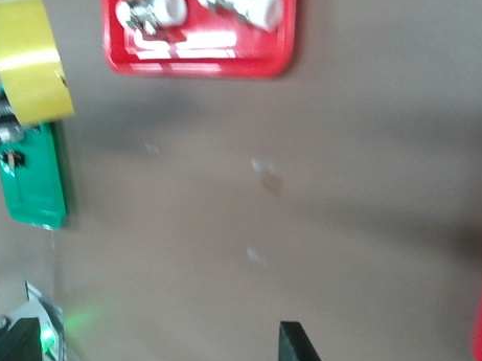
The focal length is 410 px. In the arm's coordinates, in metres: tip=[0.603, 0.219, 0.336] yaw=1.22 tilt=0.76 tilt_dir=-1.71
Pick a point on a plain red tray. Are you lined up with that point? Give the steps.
Plain red tray: at (212, 46)
Going straight down, the gripper lands at: (408, 173)
Gap right in the image: about -0.250 m
Gap up in the image: about 0.134 m
Image right, in the arm's axes = (cos(yaw), sin(yaw)) = (cos(1.22), sin(1.22)) = (0.344, 0.939)
Image up, in the arm's axes = (-sin(yaw), cos(yaw)) = (-0.939, 0.344)
Move = gap right * image right + gap up * image up = -0.250 * (0.344, 0.939) + 0.134 * (-0.939, 0.344) = (-0.212, -0.189) m
New position = tip + move = (0.603, 0.219) + (-0.212, -0.189) = (0.391, 0.030) m
Distance to move = sqrt((-0.212)^2 + (-0.189)^2) = 0.284 m
Lined up (within 0.02 m)? 0.284 >= 0.02, so no
